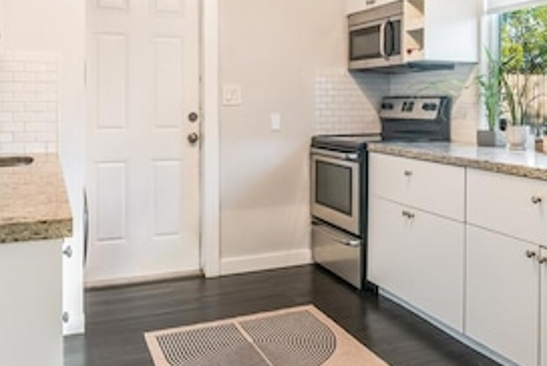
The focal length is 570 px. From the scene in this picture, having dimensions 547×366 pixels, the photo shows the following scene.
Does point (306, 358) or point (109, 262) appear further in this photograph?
point (109, 262)

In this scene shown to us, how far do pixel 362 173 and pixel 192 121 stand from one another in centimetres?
122

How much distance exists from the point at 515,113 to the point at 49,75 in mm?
2456

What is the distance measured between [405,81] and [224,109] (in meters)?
1.30

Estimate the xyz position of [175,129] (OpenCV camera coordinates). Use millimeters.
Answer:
(-622, -369, 3862)

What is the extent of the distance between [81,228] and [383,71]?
228 cm

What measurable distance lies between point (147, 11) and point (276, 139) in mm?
1194

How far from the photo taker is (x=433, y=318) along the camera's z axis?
2918mm

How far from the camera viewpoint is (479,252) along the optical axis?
8.22ft

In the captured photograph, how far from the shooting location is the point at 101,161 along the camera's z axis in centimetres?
375

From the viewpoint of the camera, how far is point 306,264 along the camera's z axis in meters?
4.13

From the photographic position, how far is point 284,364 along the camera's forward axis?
8.50 ft

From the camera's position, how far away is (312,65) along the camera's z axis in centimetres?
400

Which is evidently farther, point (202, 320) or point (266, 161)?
point (266, 161)

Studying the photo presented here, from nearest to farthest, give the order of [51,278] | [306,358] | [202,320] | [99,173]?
1. [51,278]
2. [306,358]
3. [202,320]
4. [99,173]

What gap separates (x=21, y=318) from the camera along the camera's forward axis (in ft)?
4.27

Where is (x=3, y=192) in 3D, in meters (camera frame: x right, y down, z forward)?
(-0.75, 0.01, 1.72)

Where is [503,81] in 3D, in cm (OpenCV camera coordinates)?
(129, -57, 305)

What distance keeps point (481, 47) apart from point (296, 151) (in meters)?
1.44

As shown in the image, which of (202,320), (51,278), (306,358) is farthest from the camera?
(202,320)

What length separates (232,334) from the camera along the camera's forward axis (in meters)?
2.94

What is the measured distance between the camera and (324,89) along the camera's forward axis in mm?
4054

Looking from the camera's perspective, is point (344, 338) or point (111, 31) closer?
point (344, 338)
